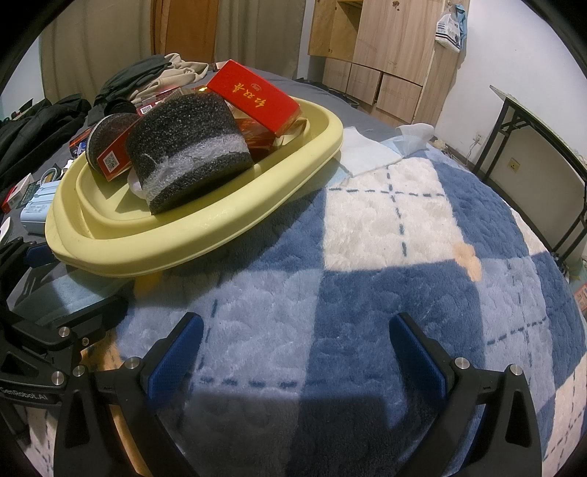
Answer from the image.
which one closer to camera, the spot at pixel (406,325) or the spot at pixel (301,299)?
the spot at pixel (406,325)
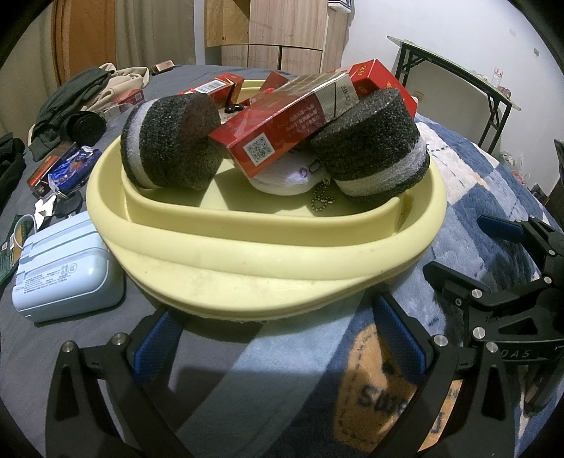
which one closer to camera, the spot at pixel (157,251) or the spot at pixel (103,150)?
the spot at pixel (157,251)
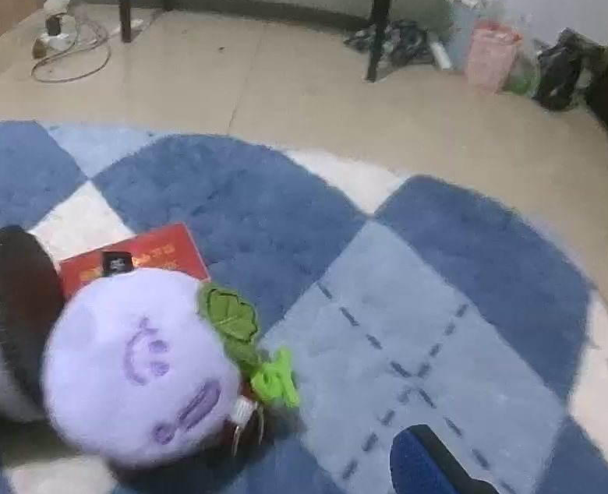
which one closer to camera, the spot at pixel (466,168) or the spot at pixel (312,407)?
the spot at pixel (312,407)
